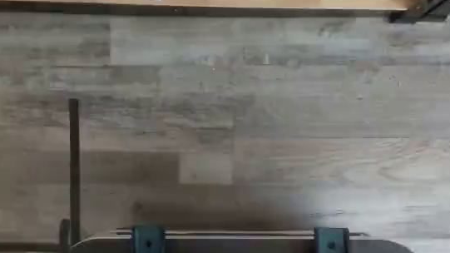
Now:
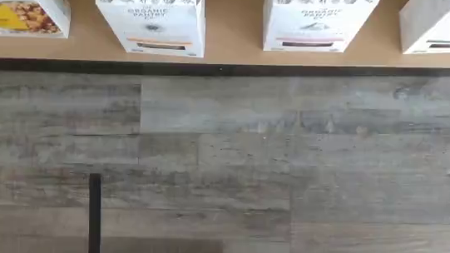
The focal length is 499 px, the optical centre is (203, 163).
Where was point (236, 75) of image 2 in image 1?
[190, 16]
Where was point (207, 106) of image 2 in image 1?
[166, 42]
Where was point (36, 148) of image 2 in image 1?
[23, 78]
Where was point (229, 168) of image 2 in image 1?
[184, 94]
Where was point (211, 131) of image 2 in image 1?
[169, 64]
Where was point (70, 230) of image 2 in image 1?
[54, 145]
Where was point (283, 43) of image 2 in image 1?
out of view
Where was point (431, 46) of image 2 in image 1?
out of view
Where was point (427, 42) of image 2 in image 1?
out of view
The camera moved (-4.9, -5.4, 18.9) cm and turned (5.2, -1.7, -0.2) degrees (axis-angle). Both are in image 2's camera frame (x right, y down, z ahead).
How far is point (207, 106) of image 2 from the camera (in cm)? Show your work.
Same point in image 1: (166, 42)
Lens distortion: small
Corrected for the turn = (166, 42) rotated by (-5.2, 1.7, 0.2) degrees = (182, 89)
Disparity in x = 182 - 207 = -25 px
Pixels from centre = 182 - 203 = -21 px
Depth = (focal length * move right - pixels from centre * move ahead) / disparity = (499 * (-4.9) - (-21) * 18.9) / (-25) = (-2445.1 - (-396.9)) / (-25) = -2048.2 / (-25) = 81.9 cm
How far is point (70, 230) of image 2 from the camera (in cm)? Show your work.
Same point in image 1: (54, 145)
Lens distortion: small
Corrected for the turn = (54, 145) rotated by (-5.2, 1.7, 0.2) degrees = (70, 190)
Disparity in y = 190 - 230 = -40 px
Pixels from centre = 190 - 163 = 27 px
Depth = (focal length * move down - pixels from centre * move ahead) / disparity = (499 * (-5.4) - 27 * 18.9) / (-40) = (-2694.6 - 510.3) / (-40) = -3204.9 / (-40) = 80.1 cm
